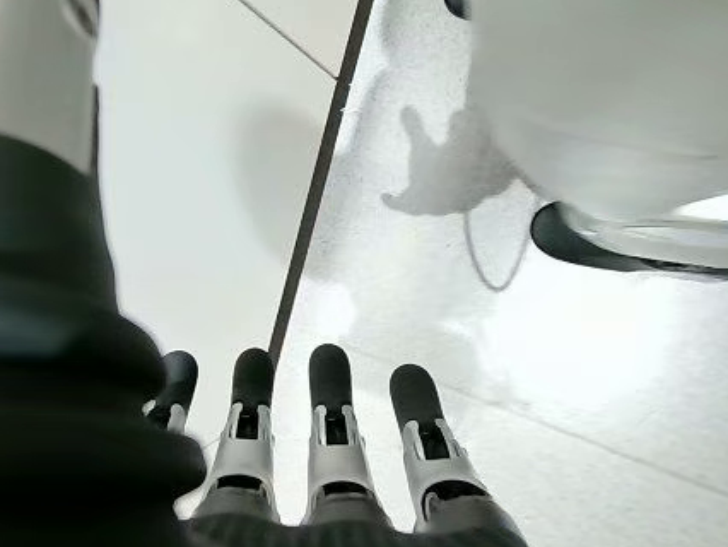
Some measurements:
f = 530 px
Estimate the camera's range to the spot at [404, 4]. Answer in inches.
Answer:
25.3 in
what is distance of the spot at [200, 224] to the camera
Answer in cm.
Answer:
44.1 cm
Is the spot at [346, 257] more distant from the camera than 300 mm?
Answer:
yes
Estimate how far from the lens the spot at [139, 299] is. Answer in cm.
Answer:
39.3 cm
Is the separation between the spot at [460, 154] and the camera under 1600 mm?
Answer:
yes
